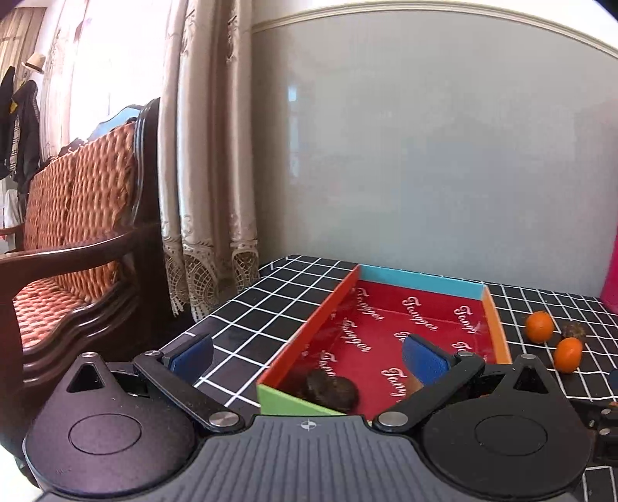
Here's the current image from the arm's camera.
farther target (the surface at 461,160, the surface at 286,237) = surface at 286,237
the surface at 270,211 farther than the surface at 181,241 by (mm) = 88
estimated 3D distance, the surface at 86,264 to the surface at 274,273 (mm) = 370
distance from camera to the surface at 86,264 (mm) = 430
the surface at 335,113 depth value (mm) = 517
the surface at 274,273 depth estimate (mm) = 491
